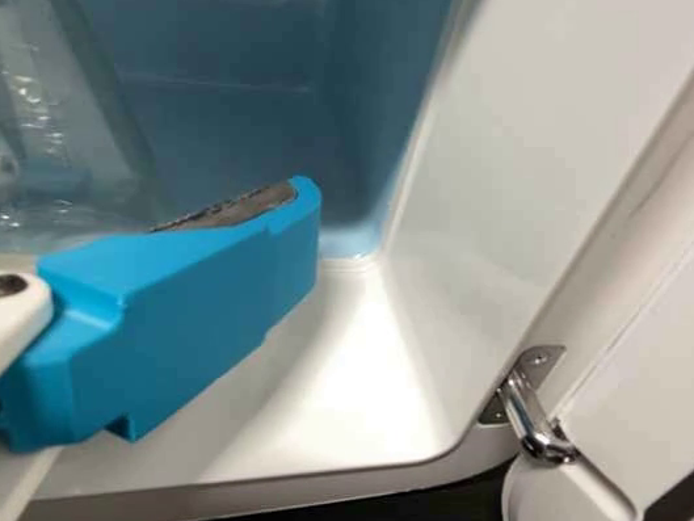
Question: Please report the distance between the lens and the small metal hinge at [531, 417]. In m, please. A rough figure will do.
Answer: 0.15

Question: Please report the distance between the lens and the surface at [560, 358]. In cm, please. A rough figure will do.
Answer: 14

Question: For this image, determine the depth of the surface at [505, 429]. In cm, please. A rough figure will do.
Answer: 16

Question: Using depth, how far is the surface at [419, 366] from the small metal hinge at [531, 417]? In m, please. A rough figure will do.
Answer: 0.04

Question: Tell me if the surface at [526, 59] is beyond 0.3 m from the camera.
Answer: Nope

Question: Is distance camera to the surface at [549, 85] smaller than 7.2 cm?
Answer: Nope

